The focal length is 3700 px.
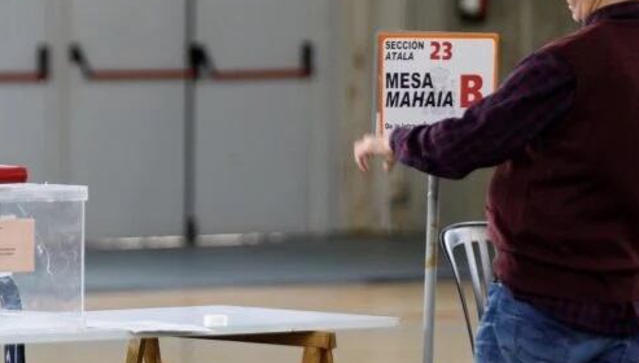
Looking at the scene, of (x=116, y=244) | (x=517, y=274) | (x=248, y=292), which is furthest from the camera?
(x=116, y=244)

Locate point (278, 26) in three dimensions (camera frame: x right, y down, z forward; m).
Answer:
(-0.29, -1.08, 25.80)

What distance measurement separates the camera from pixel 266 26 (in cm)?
2570

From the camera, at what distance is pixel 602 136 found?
25.3 ft

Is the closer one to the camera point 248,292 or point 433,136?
point 433,136

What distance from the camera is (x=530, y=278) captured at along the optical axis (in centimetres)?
781

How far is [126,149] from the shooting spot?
2512cm

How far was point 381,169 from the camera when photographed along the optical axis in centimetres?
2615

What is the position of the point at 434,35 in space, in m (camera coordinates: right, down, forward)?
(0.29, -0.36, 9.25)

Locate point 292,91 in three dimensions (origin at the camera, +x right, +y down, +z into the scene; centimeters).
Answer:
(-19, -63, 2595)

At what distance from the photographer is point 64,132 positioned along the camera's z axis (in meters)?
24.8

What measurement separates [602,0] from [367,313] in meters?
11.6

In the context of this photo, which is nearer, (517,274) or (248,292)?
(517,274)

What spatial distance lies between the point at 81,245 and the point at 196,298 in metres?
11.6

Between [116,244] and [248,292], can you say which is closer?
[248,292]

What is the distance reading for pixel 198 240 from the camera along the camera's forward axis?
2546 cm

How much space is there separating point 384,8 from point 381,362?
9.94 metres

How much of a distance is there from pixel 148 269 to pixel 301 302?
265 cm

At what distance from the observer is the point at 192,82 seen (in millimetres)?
25397

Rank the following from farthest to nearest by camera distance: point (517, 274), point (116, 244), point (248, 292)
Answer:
point (116, 244) → point (248, 292) → point (517, 274)

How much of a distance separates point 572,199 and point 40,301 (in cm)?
143

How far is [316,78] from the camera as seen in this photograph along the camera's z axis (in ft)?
85.5

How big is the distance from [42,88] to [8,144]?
1.47 ft
